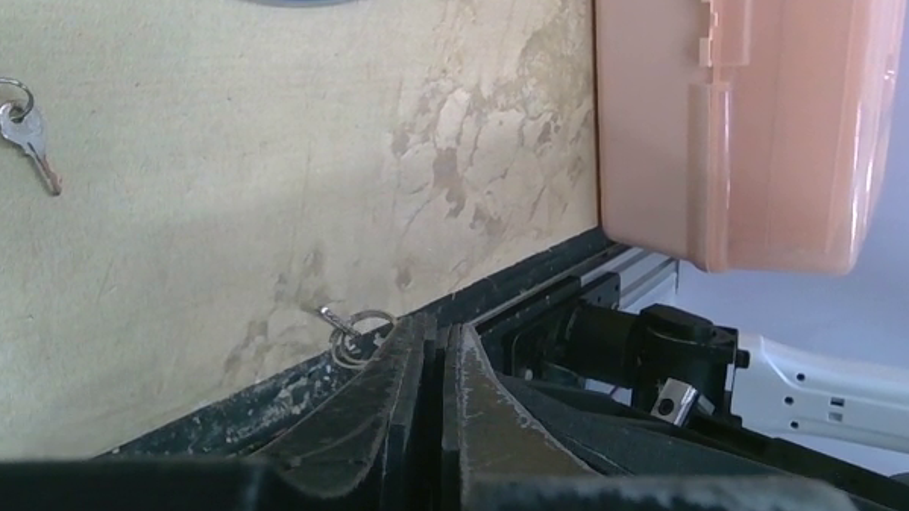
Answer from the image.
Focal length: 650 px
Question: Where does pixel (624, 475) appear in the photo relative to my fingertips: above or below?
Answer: below

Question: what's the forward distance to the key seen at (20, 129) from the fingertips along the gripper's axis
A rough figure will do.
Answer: 0.09 meters

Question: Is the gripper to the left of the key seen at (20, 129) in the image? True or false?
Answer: false

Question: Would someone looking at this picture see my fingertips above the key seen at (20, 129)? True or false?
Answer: false

